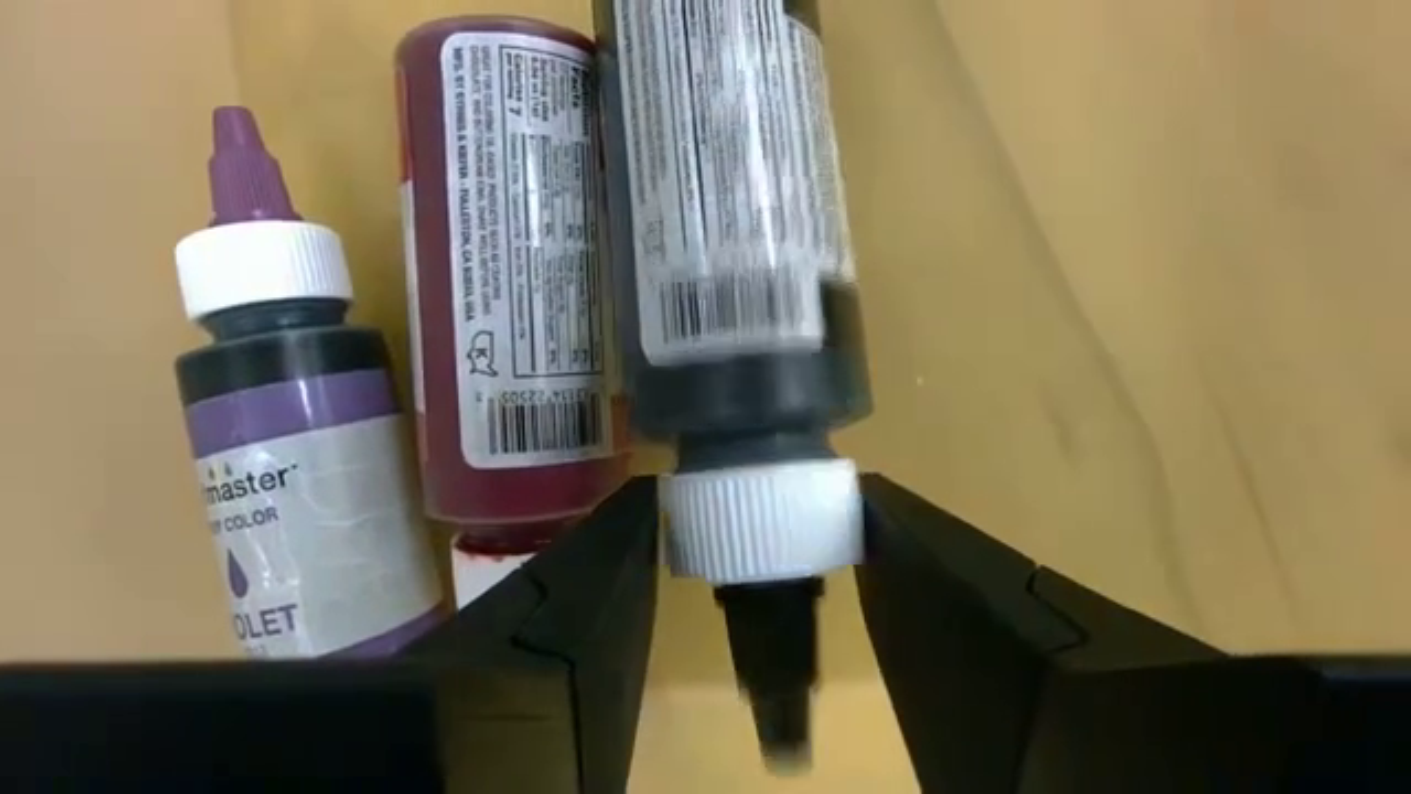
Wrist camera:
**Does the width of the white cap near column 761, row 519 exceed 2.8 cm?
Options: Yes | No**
No

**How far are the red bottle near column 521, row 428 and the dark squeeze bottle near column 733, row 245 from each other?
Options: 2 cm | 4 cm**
4 cm

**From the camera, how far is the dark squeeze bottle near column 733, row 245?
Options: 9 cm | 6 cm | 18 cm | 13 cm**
9 cm

